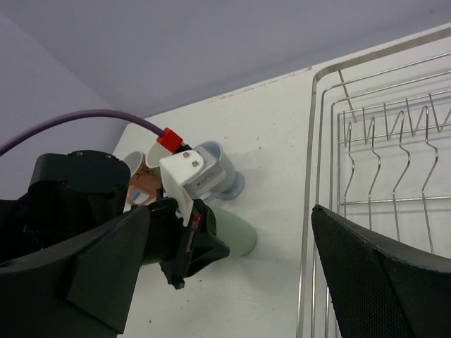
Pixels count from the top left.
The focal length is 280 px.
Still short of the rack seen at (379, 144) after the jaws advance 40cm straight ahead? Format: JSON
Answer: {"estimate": false}
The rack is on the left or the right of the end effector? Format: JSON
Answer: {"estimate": "right"}
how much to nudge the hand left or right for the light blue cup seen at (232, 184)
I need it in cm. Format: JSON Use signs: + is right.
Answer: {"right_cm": 0.4}
